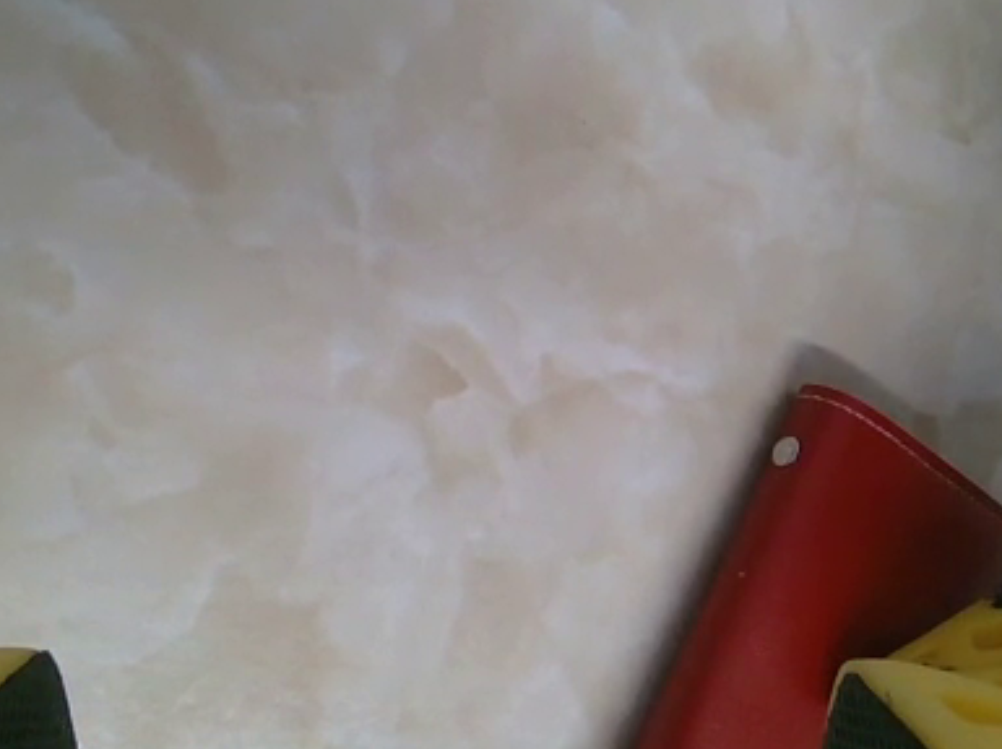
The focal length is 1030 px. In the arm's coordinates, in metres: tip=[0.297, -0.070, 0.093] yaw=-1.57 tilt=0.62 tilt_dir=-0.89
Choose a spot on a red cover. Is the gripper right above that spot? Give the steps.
Red cover: pixel (865, 542)
Spot straight below the gripper: (197, 506)
Gap right in the picture: about 0.134 m
Gap up in the picture: about -0.019 m
Picture right, in the arm's axes = (cos(yaw), sin(yaw)) = (cos(-1.57), sin(-1.57)) = (0.001, -1.000)
Picture up, in the arm's axes = (-sin(yaw), cos(yaw)) = (1.000, 0.001)
Move = gap right * picture right + gap up * picture up = 0.134 * (0.001, -1.000) + (-0.019) * (1.000, 0.001) = (-0.019, -0.134) m
Target = tip + move = (0.297, -0.070) + (-0.019, -0.134) = (0.278, -0.204) m
Distance to move = sqrt((-0.019)^2 + (-0.134)^2) = 0.135 m
Lined up (within 0.02 m)? 0.135 >= 0.02, so no
